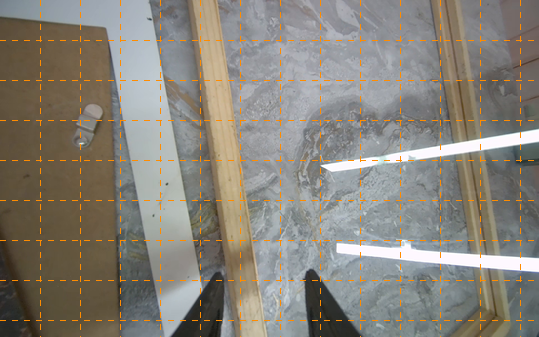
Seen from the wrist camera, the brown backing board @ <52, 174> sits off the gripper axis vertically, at 4.4 cm up.
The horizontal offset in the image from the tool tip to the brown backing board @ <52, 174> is 10.6 cm to the left.
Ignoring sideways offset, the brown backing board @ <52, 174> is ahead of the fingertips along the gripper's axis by 2.5 cm.
